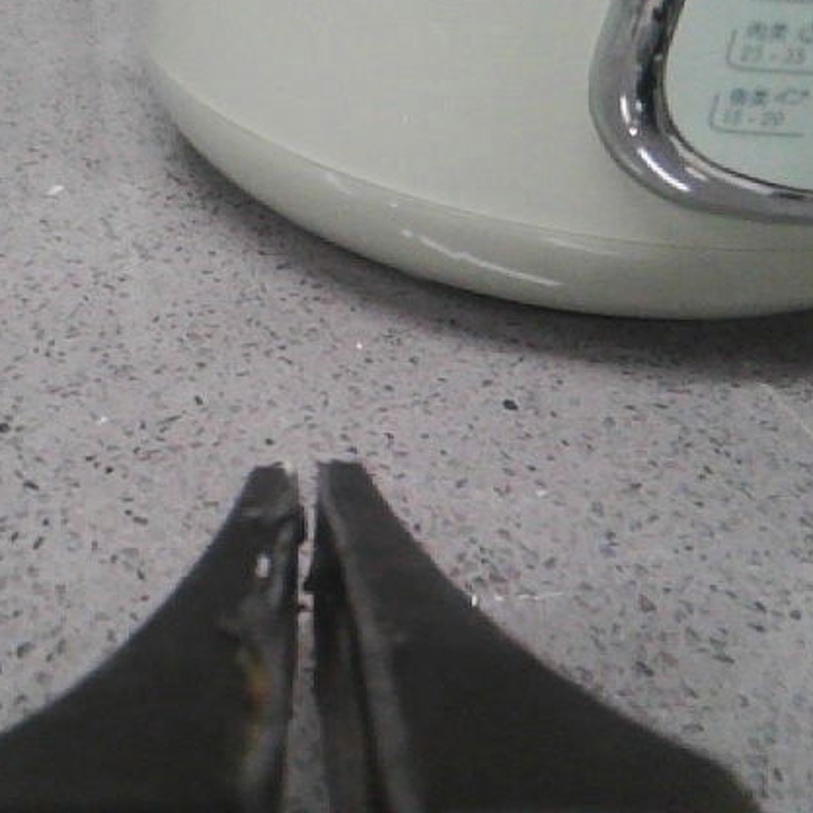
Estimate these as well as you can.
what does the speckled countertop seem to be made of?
speckled stone or terrazzo
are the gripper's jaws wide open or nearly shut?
the gripper's jaws are nearly shut, with just a thin gap between them.
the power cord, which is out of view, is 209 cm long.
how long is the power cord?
209 cm
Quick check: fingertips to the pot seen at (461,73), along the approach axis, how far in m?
I'd say 0.090 m.
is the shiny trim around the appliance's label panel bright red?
no, the trim around the panel is a shiny silver chrome colour.
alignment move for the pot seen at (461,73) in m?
0.031 m to the right and 0.049 m up, roughly.
